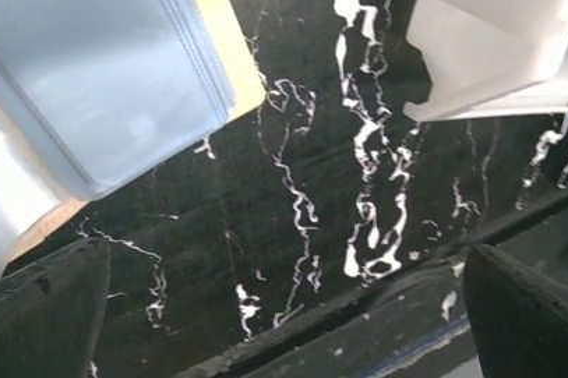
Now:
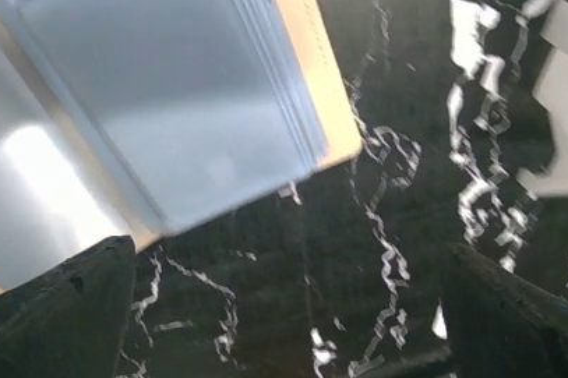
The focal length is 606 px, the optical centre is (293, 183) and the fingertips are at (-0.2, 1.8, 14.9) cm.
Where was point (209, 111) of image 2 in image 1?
[126, 71]
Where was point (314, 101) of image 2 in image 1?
[220, 56]
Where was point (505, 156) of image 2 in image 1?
[388, 96]
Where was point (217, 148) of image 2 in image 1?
[136, 108]
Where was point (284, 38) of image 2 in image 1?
out of view
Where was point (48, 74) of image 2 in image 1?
out of view
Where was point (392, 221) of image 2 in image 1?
[298, 168]
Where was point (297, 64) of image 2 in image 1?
[202, 22]
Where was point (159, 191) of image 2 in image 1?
[85, 156]
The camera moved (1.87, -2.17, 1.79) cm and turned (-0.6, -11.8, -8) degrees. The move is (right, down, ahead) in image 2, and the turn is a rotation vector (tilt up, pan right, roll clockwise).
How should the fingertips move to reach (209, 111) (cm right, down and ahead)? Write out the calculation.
In image 1: (126, 71)
Lens distortion: small
With the camera's turn undone = (126, 71) rotated by (0.6, 11.8, 8) degrees = (271, 55)
Shift in x = 271 - 209 = 62 px
Pixels from centre = 271 - 293 = -22 px
Depth = (focal length * move right - pixels from centre * move ahead) / shift = (606 * 1.87 - (-22) * 1.79) / 62 = (1133.22 - (-39.38)) / 62 = 1172.6 / 62 = 18.9 cm
Right of the camera = (x - centre x) * depth / focal length = (209 - 293) * 18.9 / 606 = -2.6 cm
Down from the camera = (y - centre y) * depth / focal length = (111 - 183) * 18.9 / 606 = -2.2 cm
From the fingertips = (right, down, depth) - fingertips = (-2.6, -2.2, 18.9) - (-0.2, 1.8, 14.9) = (-2.4, -4.0, 4.0) cm
Is that point where the fingertips would close? no
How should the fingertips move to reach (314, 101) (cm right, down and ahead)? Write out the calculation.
In image 1: (220, 56)
Lens distortion: small
With the camera's turn undone = (220, 56) rotated by (0.6, 11.8, 8) degrees = (364, 49)
Shift in y = 49 - 101 = -52 px
Pixels from centre = 49 - 183 = -134 px
Depth = (focal length * move down - pixels from centre * move ahead) / shift = (606 * (-2.17) - (-134) * 1.79) / (-52) = (-1315.02 - (-239.86)) / (-52) = -1075.16 / (-52) = 20.7 cm
Right of the camera = (x - centre x) * depth / focal length = (314 - 293) * 20.7 / 606 = 0.7 cm
Down from the camera = (y - centre y) * depth / focal length = (101 - 183) * 20.7 / 606 = -2.8 cm
From the fingertips = (right, down, depth) - fingertips = (0.7, -2.8, 20.7) - (-0.2, 1.8, 14.9) = (0.9, -4.6, 5.8) cm
Is that point where the fingertips would close? no
